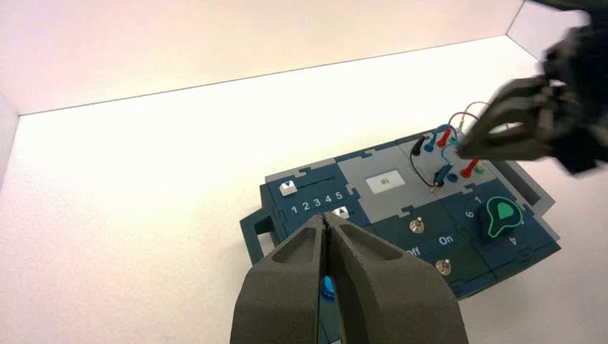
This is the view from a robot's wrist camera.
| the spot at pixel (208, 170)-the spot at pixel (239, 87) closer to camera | spot at pixel (208, 170) |
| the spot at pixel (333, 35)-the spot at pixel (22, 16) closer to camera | spot at pixel (22, 16) |
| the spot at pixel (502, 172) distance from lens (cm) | 44.6 |
